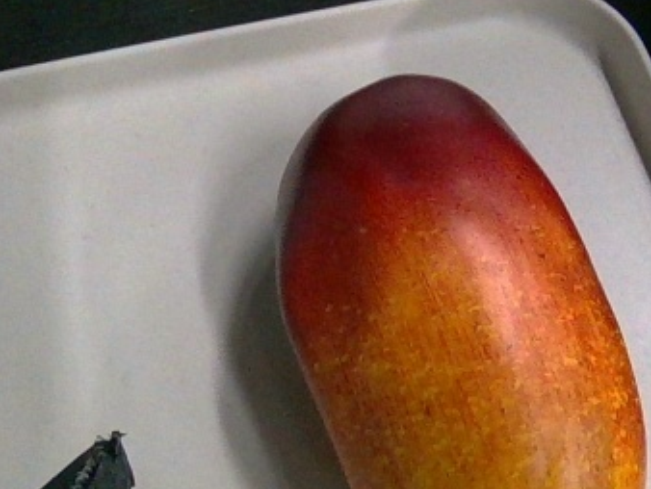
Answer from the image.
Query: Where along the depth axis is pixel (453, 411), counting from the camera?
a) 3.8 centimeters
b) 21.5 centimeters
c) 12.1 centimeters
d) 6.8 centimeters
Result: c
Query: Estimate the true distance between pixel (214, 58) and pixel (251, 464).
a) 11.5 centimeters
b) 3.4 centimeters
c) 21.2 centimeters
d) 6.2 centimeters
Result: a
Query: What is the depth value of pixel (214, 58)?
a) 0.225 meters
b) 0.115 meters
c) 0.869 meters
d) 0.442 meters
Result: a
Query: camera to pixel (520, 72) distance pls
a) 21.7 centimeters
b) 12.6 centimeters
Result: a
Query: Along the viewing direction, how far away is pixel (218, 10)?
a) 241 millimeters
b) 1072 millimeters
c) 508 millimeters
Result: a
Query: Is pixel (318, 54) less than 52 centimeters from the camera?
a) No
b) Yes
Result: b
